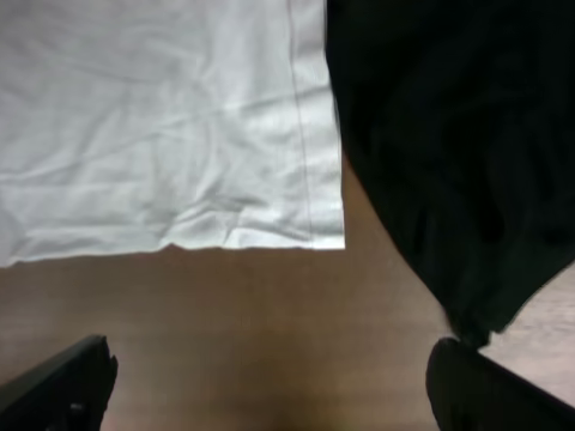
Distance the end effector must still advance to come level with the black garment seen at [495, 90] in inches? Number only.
7.0
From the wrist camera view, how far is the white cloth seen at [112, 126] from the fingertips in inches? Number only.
10.7
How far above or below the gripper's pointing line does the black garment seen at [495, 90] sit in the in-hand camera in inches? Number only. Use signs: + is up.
+1.7
